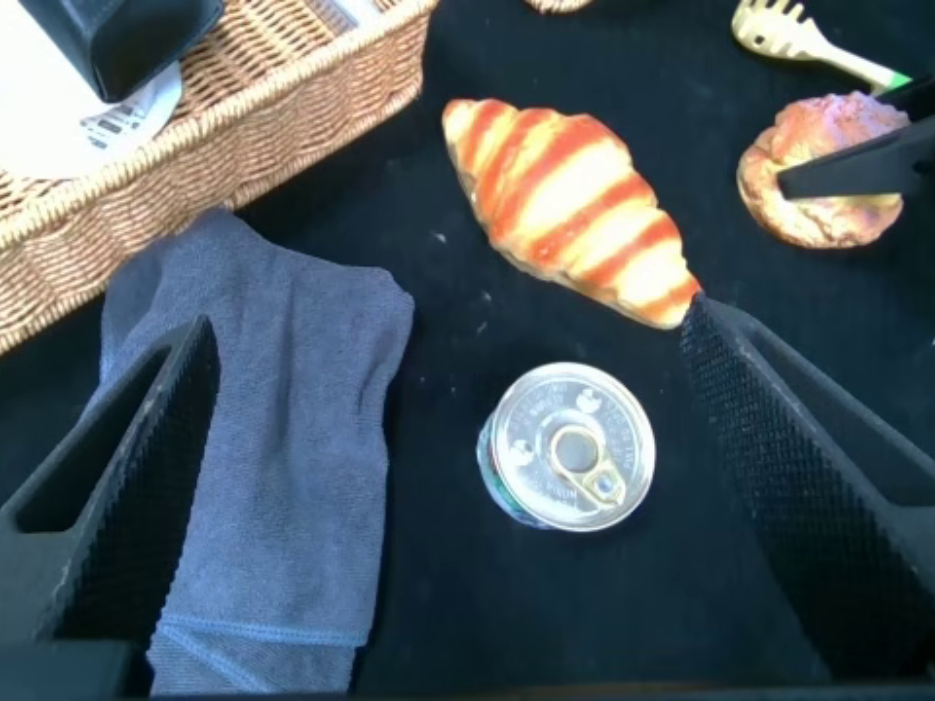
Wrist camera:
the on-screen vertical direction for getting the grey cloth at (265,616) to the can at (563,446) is up
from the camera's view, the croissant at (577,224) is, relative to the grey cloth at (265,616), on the right.
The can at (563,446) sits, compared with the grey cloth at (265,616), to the right in the photo.
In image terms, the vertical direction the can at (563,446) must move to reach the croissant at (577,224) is up.
